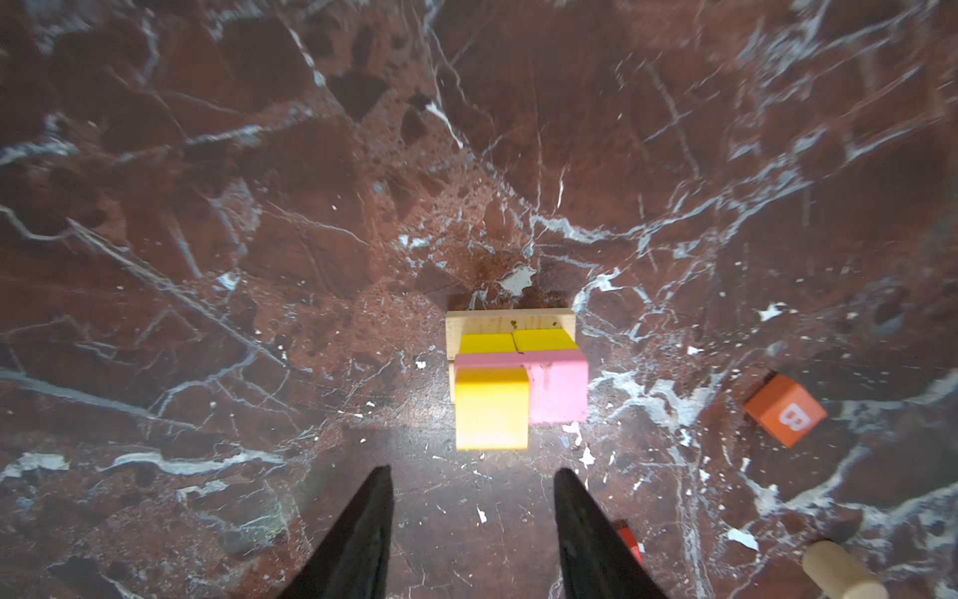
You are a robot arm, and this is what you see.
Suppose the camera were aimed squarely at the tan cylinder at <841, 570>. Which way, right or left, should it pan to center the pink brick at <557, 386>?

left

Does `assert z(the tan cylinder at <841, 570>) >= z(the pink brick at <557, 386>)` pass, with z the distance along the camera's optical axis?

yes

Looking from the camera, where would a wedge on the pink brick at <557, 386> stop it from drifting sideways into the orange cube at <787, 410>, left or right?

right

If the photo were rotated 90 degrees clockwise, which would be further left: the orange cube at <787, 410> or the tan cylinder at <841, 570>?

the tan cylinder

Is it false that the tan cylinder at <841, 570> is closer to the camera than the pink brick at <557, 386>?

yes

